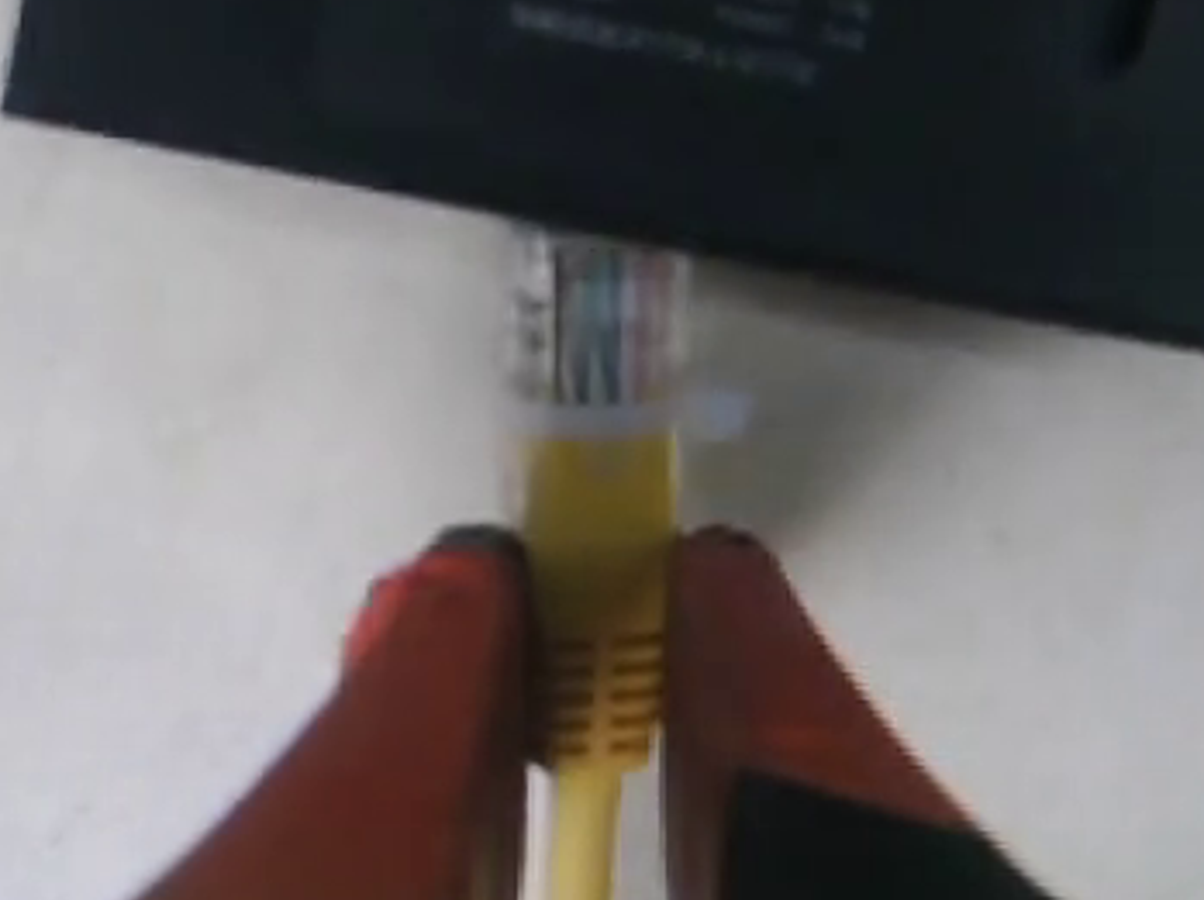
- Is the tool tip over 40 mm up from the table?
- No
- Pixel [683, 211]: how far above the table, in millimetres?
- 28 mm
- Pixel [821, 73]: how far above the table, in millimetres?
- 28 mm
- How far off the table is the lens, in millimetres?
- 133 mm
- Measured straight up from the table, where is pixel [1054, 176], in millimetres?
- 28 mm
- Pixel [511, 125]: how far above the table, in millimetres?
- 28 mm
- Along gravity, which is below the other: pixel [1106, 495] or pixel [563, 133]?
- Pixel [1106, 495]
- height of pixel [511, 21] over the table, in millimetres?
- 28 mm
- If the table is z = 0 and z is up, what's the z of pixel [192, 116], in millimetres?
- 28 mm
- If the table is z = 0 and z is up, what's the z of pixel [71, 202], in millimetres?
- 0 mm
